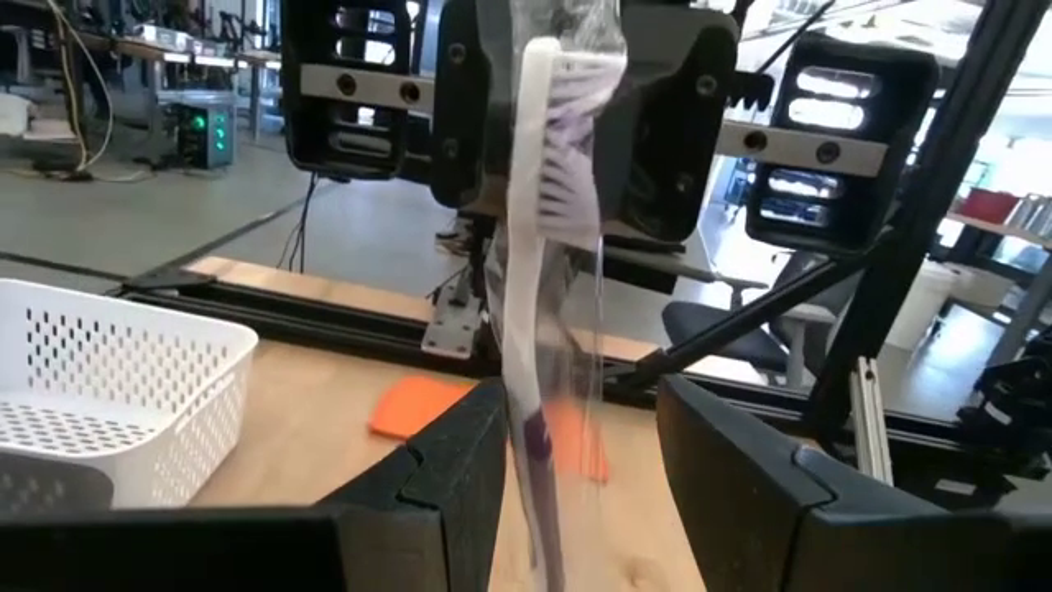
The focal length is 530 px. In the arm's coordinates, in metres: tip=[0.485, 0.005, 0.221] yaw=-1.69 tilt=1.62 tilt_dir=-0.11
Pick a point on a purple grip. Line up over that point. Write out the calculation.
Purple grip: pixel (523, 313)
Going straight down, the gripper lands at: (579, 394)
Offset right in the picture: about -0.015 m
Offset up in the picture: about -0.010 m (as if seen from straight overhead; perspective puts the point's pixel above the landing spot)
Picture right, in the arm's axes = (cos(yaw), sin(yaw)) = (cos(-1.69), sin(-1.69)) = (-0.119, -0.993)
Picture up, in the arm's axes = (-sin(yaw), cos(yaw)) = (0.993, -0.119)
Move = offset right * picture right + offset up * picture up = -0.015 * (-0.119, -0.993) + (-0.010) * (0.993, -0.119) = (-0.008, 0.016) m
New position = tip + move = (0.485, 0.005) + (-0.008, 0.016) = (0.477, 0.021) m
Distance to move = sqrt((-0.008)^2 + 0.016^2) = 0.018 m
Lined up to begin with (within 0.02 m)? 0.018 < 0.02, so yes
